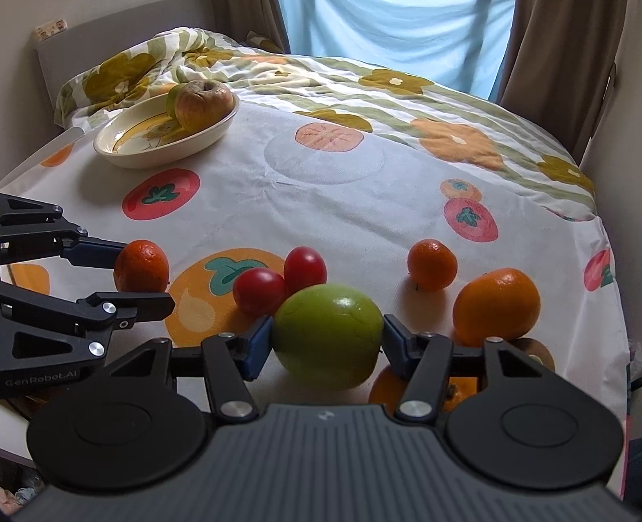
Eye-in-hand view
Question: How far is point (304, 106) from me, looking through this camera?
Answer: 86.1 cm, roughly.

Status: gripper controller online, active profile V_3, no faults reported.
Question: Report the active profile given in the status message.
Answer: V_3

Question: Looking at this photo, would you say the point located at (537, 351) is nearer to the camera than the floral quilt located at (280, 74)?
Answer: yes

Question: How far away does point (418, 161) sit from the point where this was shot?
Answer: Point (418, 161) sits about 32.6 cm away.

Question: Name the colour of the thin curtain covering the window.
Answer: Light blue

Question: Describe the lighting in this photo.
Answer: The scene is softly lit, with a bright curtained window at the back and darker areas near the gripper.

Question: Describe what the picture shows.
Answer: A black robotic gripper holds a round green fruit above a fruit-patterned cloth with small red and orange fruits on it, while another gripper reaches in from the left and a bed with a floral cover stands behind.

